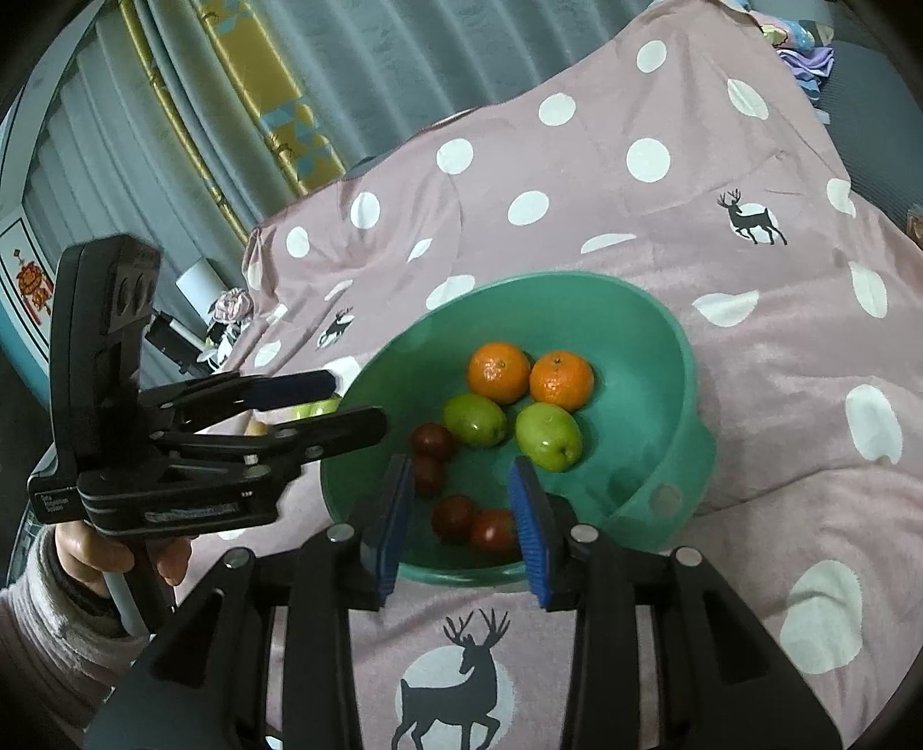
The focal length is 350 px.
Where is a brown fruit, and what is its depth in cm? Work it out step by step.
Location: (431, 438)
Edge pixels: (410, 434), (455, 446)
Apparent span = sqrt((455 - 410)**2 + (446 - 434)**2) = 47 px
Real span ~ 3.3 cm
Distance from the camera = focal length * real span / apparent span = 350 * 3.3 / 47 = 24.6 cm
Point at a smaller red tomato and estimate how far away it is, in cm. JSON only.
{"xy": [495, 524], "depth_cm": 16.9}
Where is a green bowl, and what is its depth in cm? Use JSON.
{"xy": [626, 454], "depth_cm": 19.0}
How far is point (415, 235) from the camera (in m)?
0.603
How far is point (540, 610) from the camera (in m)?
0.148
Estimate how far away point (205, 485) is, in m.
0.086
